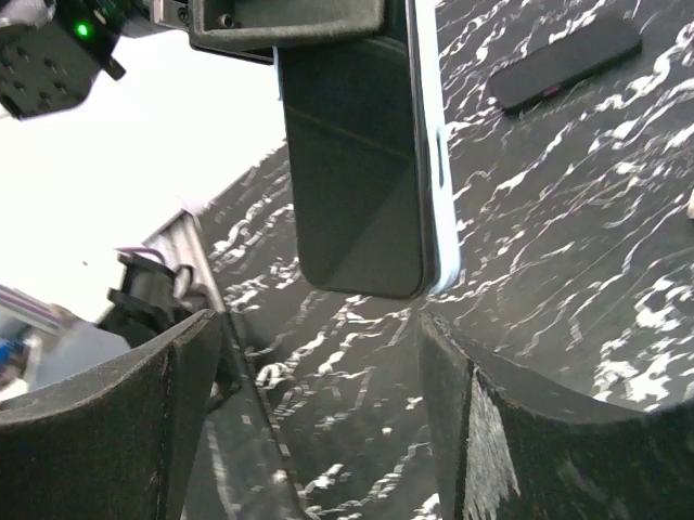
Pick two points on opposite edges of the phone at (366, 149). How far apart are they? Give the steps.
True size ≈ 10.0 cm
Opposite edges: (355, 40), (382, 296)
Size in pixels = √((382 − 355)² + (296 − 40)²) = 257 px
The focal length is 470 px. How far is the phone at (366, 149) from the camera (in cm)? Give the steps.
Depth = focal length × true size / size in pixels = 470 × 10.0 / 257 = 18.3 cm
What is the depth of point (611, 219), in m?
0.404
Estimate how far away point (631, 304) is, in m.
0.359
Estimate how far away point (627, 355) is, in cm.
34.2
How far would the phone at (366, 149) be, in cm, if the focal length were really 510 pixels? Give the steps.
Depth = focal length × true size / size in pixels = 510 × 10.0 / 257 = 19.8 cm
